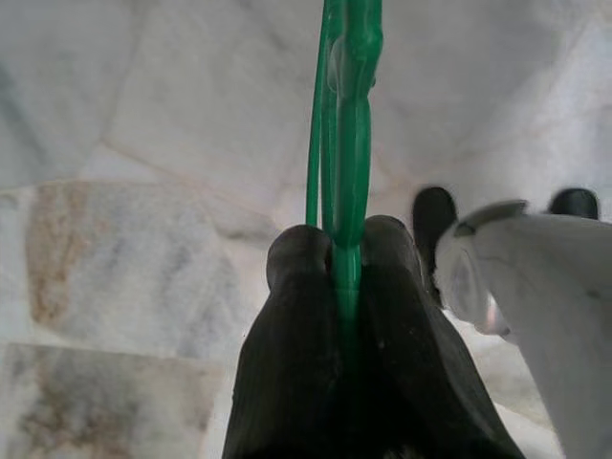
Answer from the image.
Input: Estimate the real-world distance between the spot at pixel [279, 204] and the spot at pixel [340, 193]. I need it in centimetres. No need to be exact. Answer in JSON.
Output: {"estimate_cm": 57}
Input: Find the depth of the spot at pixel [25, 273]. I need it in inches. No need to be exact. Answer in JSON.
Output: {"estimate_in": 28}
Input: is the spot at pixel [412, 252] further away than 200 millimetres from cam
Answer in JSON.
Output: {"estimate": false}
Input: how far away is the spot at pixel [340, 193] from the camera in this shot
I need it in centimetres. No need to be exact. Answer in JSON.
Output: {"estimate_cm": 7}
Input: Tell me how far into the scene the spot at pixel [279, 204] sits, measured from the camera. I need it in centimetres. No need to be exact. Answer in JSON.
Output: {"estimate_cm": 64}
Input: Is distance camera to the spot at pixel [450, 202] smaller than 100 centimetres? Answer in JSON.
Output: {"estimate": true}
